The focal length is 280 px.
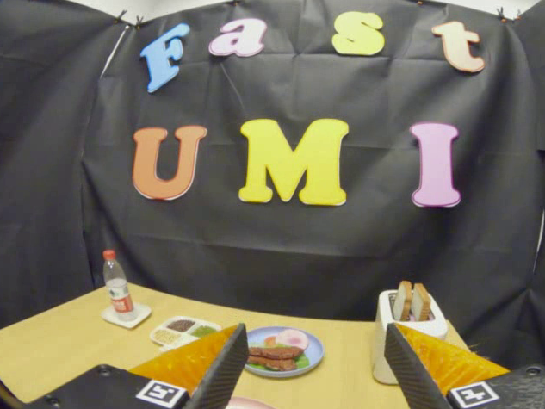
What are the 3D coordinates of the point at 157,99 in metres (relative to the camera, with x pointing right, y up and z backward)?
(-0.481, 0.467, -0.963)

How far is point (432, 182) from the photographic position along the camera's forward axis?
2.527ft

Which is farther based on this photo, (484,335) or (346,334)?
(484,335)

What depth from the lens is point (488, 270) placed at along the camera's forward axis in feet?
2.269

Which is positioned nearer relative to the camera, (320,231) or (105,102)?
(320,231)

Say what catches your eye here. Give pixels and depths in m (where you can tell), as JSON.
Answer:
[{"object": "small divided dish", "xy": [181, 330], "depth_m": 0.600}, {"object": "pale wooden table", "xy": [328, 396], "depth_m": 0.389}, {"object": "white toaster", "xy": [385, 357]}, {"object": "water bottle", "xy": [119, 287]}]

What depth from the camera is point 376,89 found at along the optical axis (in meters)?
0.842

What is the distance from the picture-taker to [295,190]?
0.878 m

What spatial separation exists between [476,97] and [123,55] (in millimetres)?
1493

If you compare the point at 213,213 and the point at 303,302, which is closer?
the point at 303,302

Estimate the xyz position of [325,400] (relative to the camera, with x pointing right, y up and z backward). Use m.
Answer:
(0.072, -0.413, -0.376)

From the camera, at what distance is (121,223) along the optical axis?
3.162 feet

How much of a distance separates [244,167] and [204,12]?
35.04 inches

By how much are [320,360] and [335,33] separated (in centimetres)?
121.6

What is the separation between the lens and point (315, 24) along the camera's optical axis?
34.34 inches

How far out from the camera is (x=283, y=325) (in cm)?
68.2

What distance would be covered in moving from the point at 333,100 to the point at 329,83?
81mm

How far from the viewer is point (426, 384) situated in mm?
67
